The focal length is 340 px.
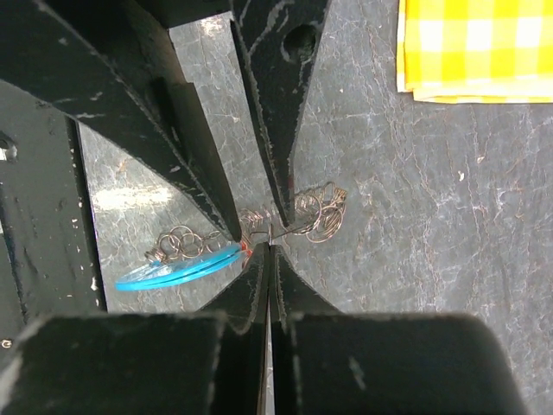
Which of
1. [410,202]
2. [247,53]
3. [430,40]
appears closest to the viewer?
[247,53]

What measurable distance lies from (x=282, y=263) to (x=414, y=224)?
259 mm

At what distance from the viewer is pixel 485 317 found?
1.285 ft

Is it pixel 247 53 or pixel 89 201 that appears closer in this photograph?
pixel 247 53

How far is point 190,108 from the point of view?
0.113 meters

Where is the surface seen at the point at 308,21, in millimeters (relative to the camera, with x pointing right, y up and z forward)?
(6, 34, 61)

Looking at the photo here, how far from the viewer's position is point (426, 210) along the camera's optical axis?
341 mm

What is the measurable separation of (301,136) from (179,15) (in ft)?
0.666

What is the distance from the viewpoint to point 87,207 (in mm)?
280

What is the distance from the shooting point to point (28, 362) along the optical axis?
3.1cm

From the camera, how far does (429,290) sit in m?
0.366

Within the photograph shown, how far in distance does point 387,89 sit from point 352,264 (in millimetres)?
170

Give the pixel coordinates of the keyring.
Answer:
(313,211)

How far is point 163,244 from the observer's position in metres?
0.298

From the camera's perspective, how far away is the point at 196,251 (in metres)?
0.305

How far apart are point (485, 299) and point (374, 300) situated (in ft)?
0.459

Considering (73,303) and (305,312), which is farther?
(73,303)

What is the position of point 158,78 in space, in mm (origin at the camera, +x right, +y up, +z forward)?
(-31, 34, 88)
